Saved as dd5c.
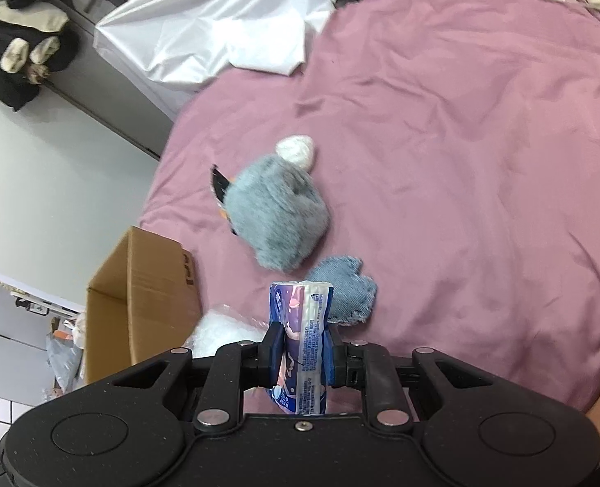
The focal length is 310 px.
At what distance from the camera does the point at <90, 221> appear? Somewhere near 45.9 inches.
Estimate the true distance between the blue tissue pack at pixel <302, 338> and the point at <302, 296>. My estimate is 0.7 inches.
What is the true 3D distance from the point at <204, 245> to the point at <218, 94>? 12.9 inches
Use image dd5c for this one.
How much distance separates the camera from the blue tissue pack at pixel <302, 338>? That's 4.8 inches.
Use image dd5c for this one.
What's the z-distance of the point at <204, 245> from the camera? That's 14.2 inches.
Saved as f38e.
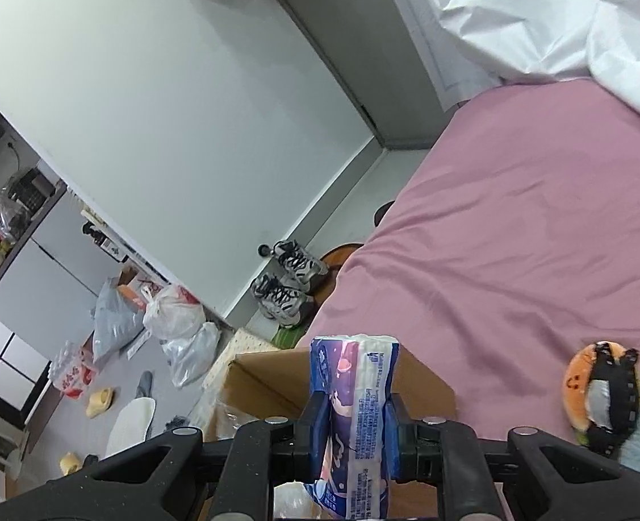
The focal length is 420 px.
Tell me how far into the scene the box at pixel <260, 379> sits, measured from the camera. The camera is 12.6 inches from the box at pixel <260, 379>.
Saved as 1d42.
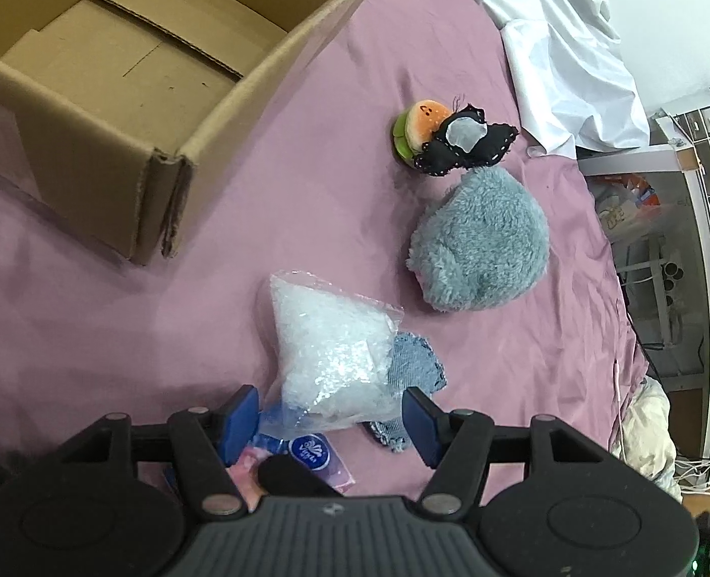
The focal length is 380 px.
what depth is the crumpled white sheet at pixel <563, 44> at 18.6 inches or so.
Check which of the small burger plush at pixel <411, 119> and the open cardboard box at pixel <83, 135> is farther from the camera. The small burger plush, I'd say.
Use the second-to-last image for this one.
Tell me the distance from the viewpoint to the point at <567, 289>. Around 10.5 inches.
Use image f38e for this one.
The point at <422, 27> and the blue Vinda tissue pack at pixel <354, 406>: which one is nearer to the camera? Going with the blue Vinda tissue pack at pixel <354, 406>.
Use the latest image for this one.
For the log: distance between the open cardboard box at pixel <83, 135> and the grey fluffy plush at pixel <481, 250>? roughly 7.0 inches
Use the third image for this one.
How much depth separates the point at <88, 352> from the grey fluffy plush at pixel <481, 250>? By about 2.8 inches.
